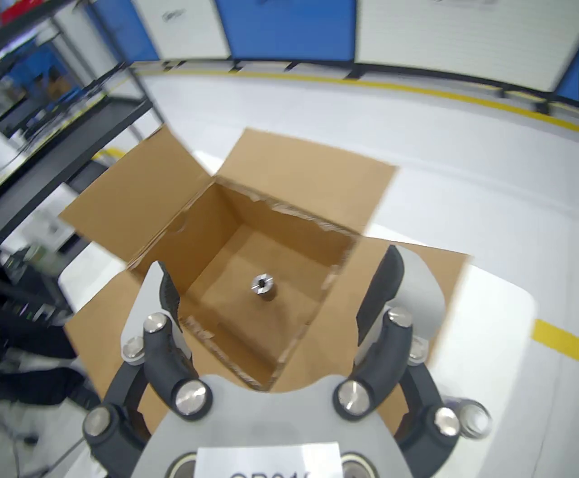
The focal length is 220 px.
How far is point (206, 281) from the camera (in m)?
0.488
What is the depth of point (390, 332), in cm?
6.9
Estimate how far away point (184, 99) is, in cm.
238.4
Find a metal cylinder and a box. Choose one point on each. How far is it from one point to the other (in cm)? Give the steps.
Metal cylinder: at (264, 286), depth ≈ 41.8 cm
Box: at (286, 208), depth ≈ 35.6 cm
Offset across the image ≈ 14.6 cm
Depth offset = 41.8 - 35.6 = 6.2 cm
Total distance = √(offset across the image² + depth offset²) = √(14.6² + 6.2²) = 15.9 cm
